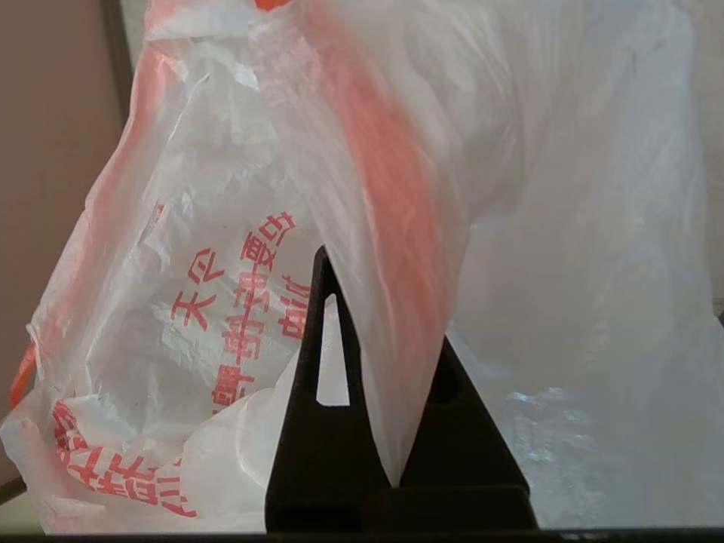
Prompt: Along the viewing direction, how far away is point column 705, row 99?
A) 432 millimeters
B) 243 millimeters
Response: A

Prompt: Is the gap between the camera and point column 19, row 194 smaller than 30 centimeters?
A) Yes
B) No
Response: B

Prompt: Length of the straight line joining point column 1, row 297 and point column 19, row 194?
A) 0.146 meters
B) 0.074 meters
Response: A

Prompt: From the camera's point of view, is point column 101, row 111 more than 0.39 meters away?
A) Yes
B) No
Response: A

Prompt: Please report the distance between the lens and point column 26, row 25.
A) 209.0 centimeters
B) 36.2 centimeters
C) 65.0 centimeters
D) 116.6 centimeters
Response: C

